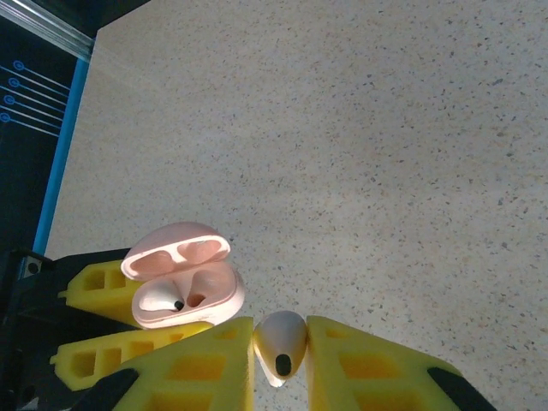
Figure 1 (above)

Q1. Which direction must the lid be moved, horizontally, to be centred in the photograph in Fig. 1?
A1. right

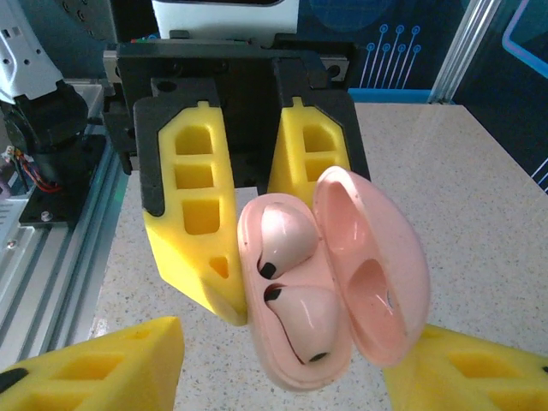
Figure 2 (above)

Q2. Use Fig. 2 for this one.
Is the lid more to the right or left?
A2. right

